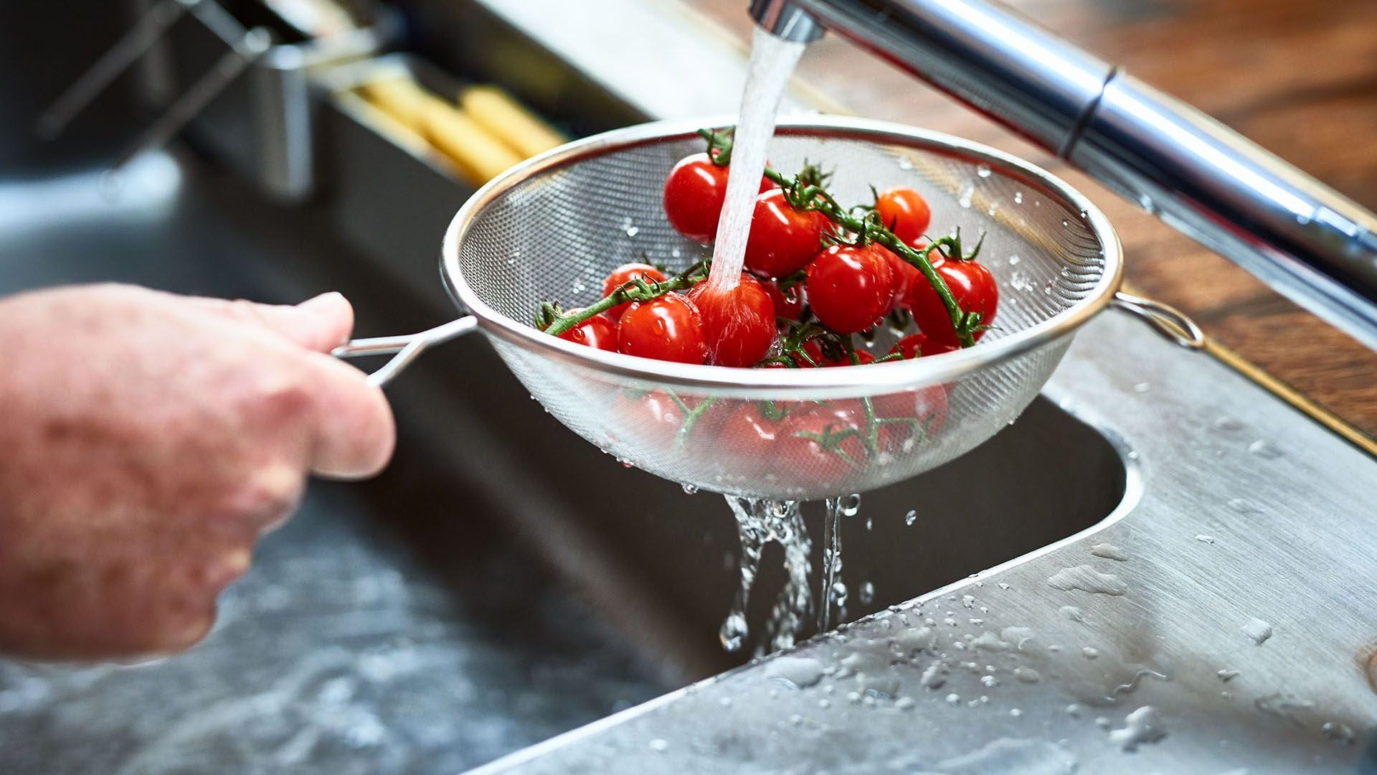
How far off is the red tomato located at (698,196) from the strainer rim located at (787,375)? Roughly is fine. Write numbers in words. Five inches
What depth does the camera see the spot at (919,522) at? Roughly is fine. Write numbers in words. Twenty-nine inches
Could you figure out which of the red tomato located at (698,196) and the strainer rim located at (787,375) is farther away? The red tomato
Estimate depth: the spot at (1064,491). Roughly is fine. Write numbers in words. Twenty-eight inches
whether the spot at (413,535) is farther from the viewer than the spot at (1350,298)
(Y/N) Y
